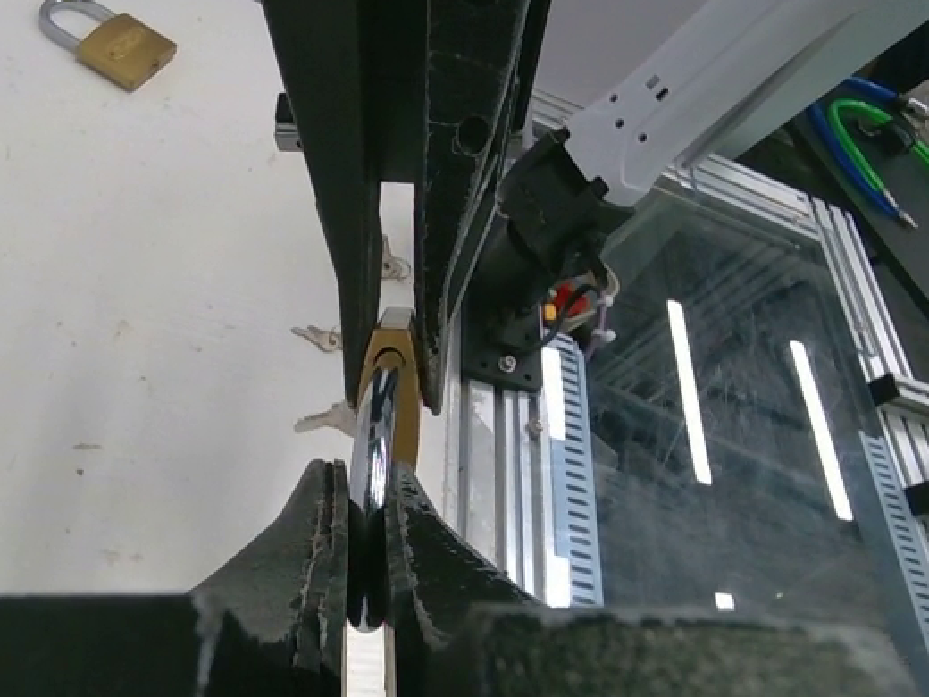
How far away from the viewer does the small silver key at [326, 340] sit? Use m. That's 0.510 meters.
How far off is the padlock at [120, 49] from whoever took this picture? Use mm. It's about 555 millimeters away.
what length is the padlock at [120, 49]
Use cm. It measures roughly 10.6 centimeters.
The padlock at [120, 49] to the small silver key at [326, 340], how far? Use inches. It comes to 11.6 inches.
